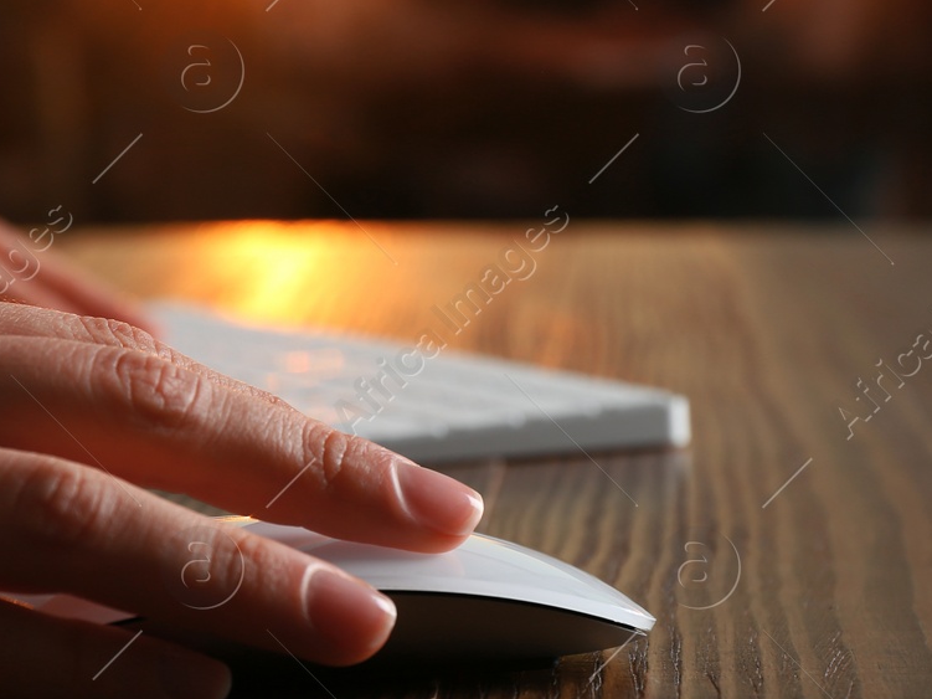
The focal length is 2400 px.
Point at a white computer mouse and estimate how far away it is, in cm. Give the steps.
Pixel: (459, 597)
Endpoints: (19, 597), (655, 621)
Size in pixels = sqrt((655 - 19)^2 + (621 - 597)^2) = 636 px
Real size ≈ 8.8 cm
Depth = focal length * real size / size in pixels = 2400 * 8.8 / 636 = 33.2 cm
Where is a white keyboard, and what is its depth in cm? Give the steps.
Pixel: (430, 391)
Endpoints: (163, 335), (688, 438)
Size in pixels = sqrt((688 - 163)^2 + (438 - 335)^2) = 535 px
Real size ≈ 10.8 cm
Depth = focal length * real size / size in pixels = 2400 * 10.8 / 535 = 48.4 cm
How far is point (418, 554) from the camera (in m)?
0.336
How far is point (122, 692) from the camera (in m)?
0.317
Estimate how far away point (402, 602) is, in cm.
32.3
